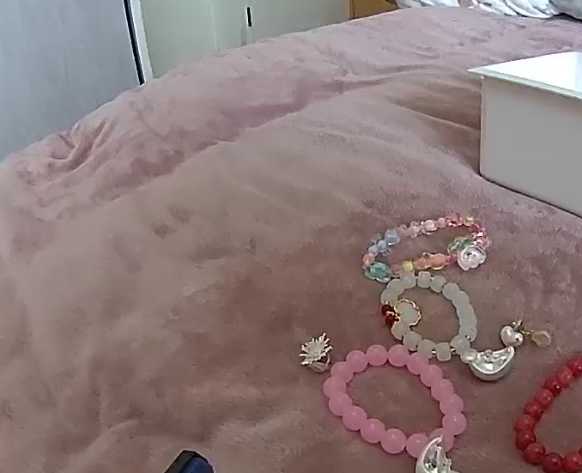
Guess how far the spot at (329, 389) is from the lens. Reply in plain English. Looks like 10.4 inches.
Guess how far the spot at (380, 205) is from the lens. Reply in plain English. Looks like 15.4 inches.
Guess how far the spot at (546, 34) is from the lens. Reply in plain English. Looks like 32.7 inches.
